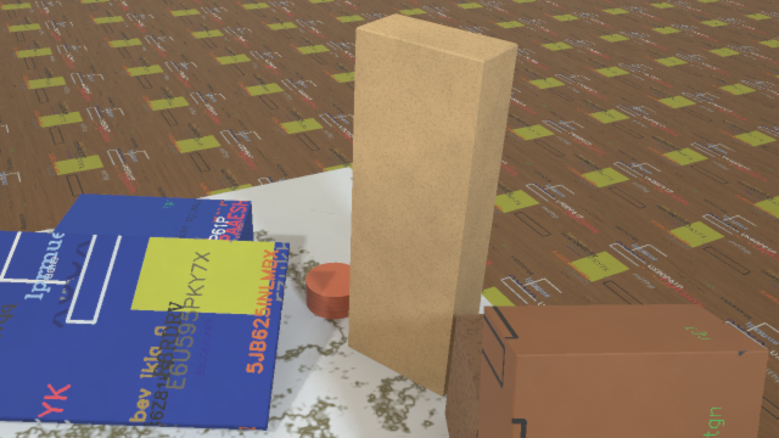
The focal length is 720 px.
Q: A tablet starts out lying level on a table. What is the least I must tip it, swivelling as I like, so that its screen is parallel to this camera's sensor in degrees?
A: 58 degrees.
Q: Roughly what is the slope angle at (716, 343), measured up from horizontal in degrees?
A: 20 degrees.
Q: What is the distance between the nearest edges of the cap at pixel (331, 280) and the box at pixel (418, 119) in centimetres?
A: 1.5cm.
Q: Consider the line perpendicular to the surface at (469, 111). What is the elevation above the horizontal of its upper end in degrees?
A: 0 degrees.
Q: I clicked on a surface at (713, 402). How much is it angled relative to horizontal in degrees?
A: 70 degrees.
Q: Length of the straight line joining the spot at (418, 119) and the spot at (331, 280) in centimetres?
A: 15.0cm.
